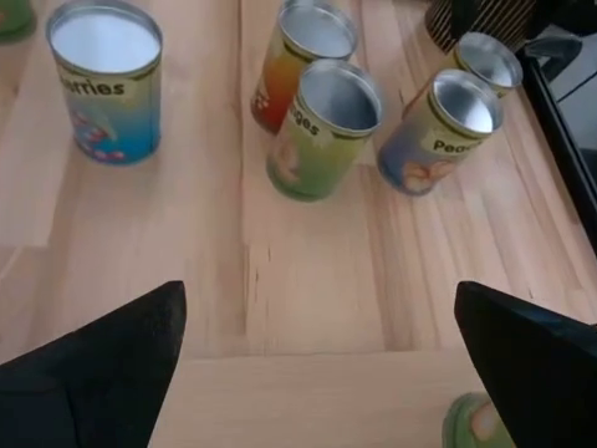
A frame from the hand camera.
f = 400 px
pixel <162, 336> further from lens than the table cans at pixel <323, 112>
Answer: no
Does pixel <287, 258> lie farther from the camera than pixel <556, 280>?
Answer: no
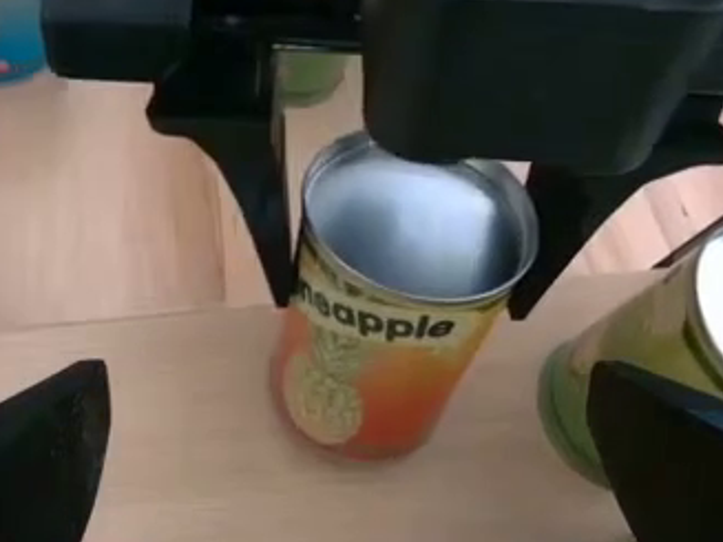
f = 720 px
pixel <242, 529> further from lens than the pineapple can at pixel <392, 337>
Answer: yes
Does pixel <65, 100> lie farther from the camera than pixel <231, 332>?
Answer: yes
